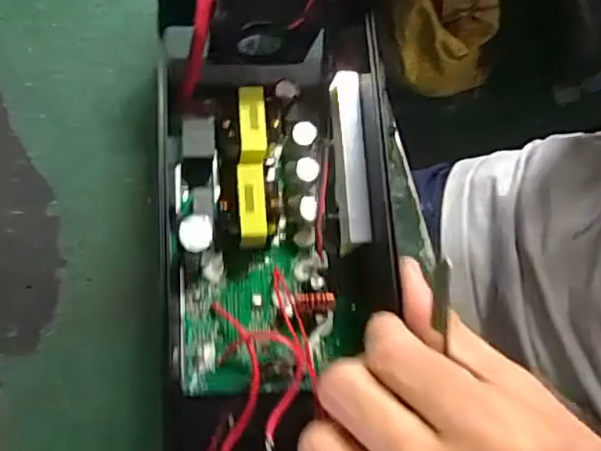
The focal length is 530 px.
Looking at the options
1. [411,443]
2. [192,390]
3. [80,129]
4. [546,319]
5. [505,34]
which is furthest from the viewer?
[505,34]

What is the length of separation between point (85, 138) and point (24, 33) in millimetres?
73

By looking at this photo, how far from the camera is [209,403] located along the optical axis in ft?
0.819

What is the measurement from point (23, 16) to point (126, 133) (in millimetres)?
93

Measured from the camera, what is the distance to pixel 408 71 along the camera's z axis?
119.5 centimetres

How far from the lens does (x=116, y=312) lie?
253 millimetres

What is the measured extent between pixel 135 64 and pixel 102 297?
0.133m

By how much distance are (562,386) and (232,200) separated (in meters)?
0.276

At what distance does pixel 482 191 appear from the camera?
1.530 feet

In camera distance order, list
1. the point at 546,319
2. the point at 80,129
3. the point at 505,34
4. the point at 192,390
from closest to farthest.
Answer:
the point at 192,390 → the point at 80,129 → the point at 546,319 → the point at 505,34

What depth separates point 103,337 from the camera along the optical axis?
0.248m

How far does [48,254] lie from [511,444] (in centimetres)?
21.3

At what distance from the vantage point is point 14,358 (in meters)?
0.234

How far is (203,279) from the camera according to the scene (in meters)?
0.258

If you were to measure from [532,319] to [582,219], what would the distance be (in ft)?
0.255

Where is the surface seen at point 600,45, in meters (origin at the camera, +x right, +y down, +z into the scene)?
(0.553, -0.343, 1.178)

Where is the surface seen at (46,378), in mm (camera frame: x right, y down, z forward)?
(-124, 75, 235)

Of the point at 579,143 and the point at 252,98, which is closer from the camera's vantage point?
the point at 252,98

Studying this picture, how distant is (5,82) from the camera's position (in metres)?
0.268

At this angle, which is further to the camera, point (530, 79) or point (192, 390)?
point (530, 79)

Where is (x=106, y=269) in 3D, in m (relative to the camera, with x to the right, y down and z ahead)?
(-0.100, 0.023, 0.256)

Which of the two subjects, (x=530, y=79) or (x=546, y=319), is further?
(x=530, y=79)

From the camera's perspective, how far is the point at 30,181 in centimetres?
25.6
